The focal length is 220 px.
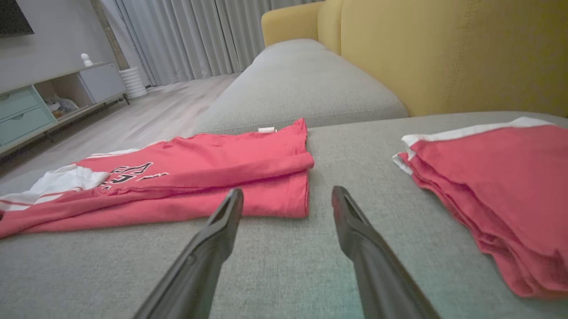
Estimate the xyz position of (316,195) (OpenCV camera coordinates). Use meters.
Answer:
(0.029, 0.017, 0.202)

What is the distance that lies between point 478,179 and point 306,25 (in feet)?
8.758

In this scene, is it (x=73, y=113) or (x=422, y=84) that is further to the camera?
(x=73, y=113)

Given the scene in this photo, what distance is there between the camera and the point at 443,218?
0.164 m

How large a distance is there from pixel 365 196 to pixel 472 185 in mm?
75

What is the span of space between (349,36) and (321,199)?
1203 millimetres

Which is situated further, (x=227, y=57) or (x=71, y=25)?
(x=227, y=57)

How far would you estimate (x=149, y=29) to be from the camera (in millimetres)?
3032

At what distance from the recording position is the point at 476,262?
134 millimetres

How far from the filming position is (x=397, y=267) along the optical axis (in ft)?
0.213

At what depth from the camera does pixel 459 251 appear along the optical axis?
141mm

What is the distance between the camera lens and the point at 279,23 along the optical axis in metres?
2.323

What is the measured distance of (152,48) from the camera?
3168 millimetres

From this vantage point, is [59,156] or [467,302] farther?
[59,156]

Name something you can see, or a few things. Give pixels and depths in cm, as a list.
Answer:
- yellow backrest [443, 57]: 41.7 cm

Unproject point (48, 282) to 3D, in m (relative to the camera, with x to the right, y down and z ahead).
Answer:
(-0.193, 0.086, 0.168)

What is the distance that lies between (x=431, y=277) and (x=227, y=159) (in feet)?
0.781

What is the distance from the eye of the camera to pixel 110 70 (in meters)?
2.322
